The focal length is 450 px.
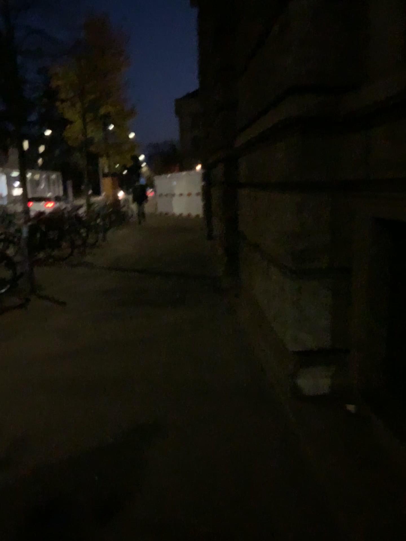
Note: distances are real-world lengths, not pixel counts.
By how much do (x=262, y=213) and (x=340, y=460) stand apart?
1.67 m

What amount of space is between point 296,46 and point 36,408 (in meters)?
2.66

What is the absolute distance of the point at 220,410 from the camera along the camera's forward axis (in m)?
2.72

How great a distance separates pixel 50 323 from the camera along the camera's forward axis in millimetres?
4730

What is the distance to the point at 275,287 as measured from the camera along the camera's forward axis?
3.00 meters

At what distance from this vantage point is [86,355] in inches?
148

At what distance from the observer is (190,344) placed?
3867 mm

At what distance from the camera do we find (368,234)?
98.3 inches

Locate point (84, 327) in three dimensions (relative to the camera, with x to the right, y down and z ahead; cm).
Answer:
(-117, 63, 452)

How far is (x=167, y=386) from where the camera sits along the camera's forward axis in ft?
10.1

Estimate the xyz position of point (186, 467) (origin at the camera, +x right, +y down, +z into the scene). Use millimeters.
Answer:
(-78, 983, 2201)

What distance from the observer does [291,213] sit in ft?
8.84

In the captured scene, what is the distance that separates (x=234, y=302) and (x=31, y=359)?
2149 mm

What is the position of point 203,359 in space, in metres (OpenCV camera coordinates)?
(0.01, 0.74, 3.53)

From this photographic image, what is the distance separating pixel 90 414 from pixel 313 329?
1.44 meters

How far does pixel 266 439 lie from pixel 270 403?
379mm

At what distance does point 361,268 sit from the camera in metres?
2.55
